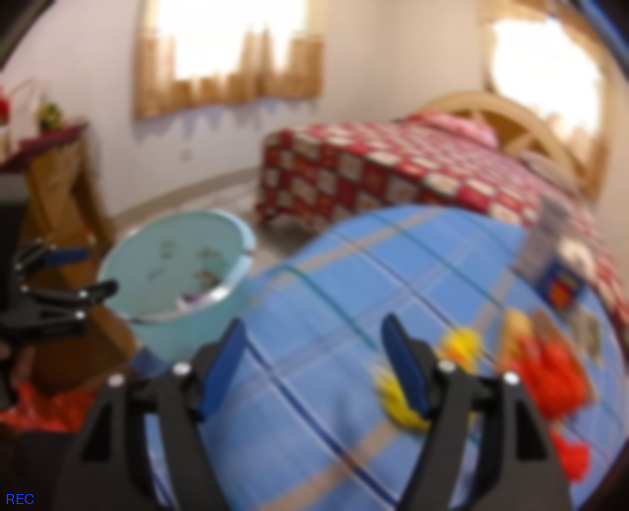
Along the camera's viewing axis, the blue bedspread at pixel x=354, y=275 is 0.2 metres out.
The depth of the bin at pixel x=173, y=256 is 0.4 metres.
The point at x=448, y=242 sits 0.3 metres from the camera.
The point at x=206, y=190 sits 1.7 metres from the camera.
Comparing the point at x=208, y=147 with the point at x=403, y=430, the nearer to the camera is the point at x=403, y=430.
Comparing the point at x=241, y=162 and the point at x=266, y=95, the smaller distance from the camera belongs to the point at x=266, y=95.
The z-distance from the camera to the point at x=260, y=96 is 1.5 metres.
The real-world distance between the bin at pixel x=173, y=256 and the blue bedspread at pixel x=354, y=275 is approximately 0.3 metres.
